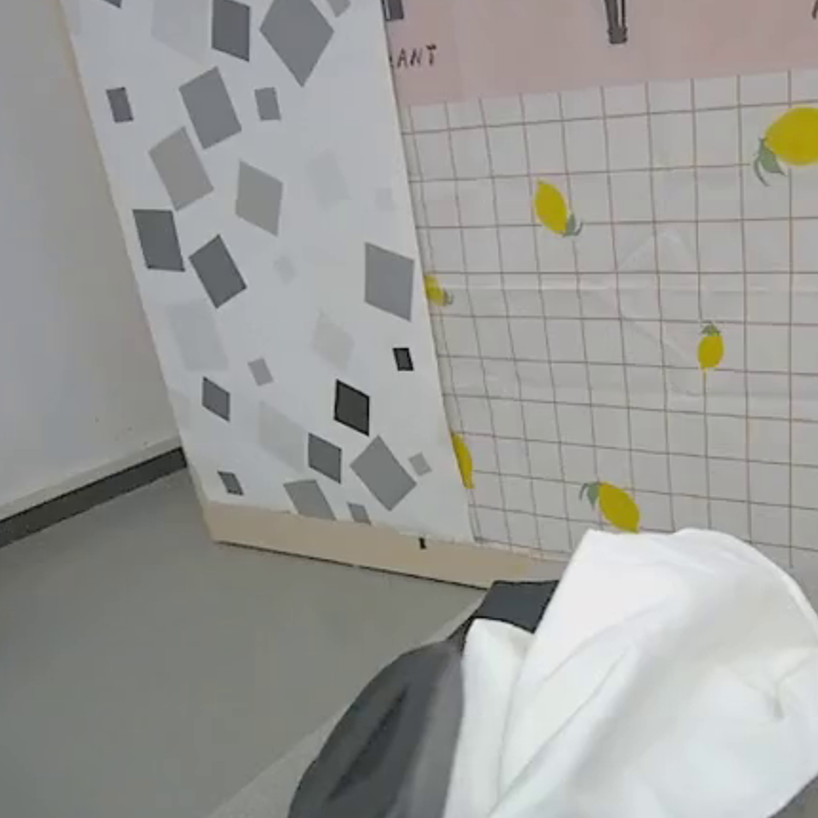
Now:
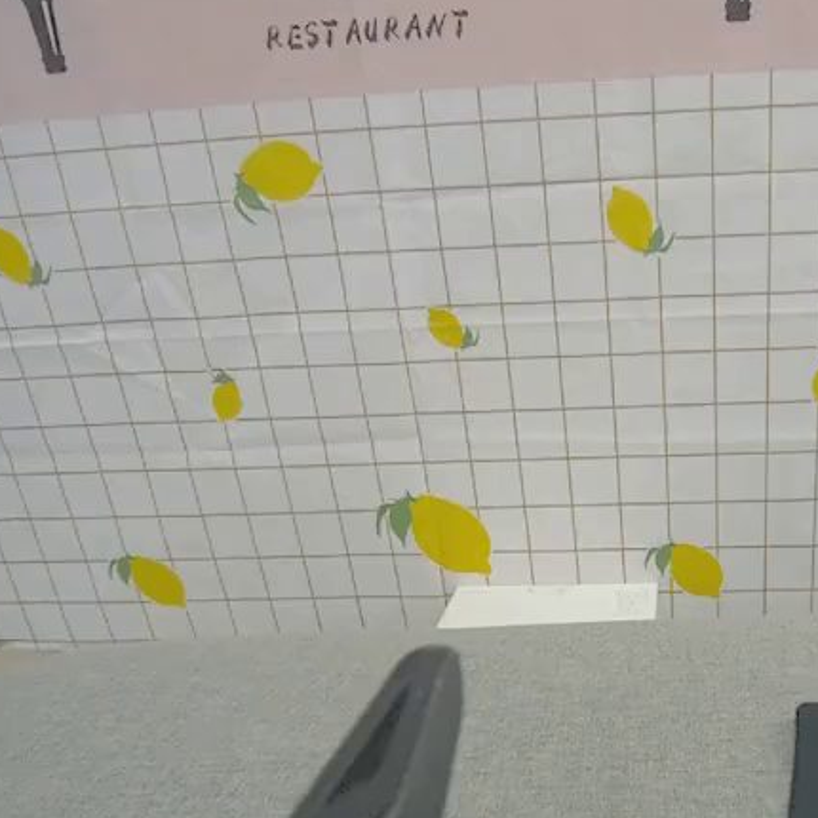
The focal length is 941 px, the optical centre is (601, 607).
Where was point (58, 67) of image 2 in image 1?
[620, 38]
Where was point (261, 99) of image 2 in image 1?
[797, 67]
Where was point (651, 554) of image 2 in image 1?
out of view
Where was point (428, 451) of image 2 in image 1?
out of view
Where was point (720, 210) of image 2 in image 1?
out of view
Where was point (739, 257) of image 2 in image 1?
out of view
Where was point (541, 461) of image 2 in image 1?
out of view
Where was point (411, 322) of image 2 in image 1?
out of view
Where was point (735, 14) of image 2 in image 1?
out of view
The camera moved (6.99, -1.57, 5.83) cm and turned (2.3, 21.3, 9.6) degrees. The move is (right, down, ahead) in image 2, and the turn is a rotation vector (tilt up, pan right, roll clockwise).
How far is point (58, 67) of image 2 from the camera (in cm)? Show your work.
In image 1: (620, 38)
Lens distortion: too large to triangulate
Depth by eye ≈ 82.1 cm
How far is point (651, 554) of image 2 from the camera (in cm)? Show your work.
In image 1: out of view, so can't triangulate
Depth by eye ≈ 100.3 cm
